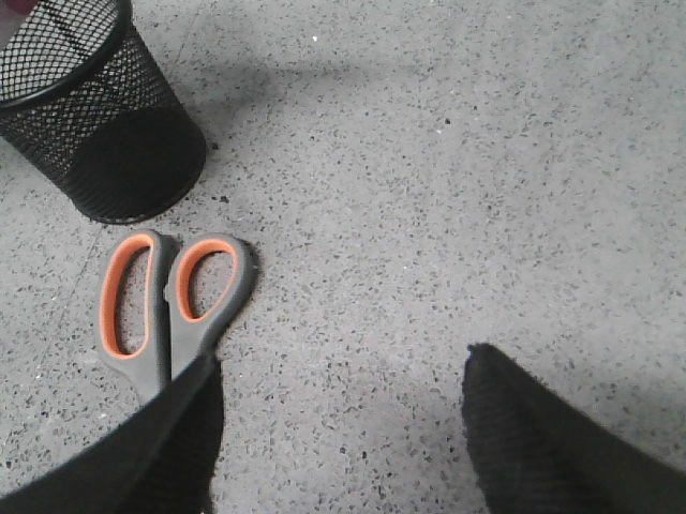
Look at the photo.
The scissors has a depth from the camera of 24.0 centimeters.
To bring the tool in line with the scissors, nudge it left.
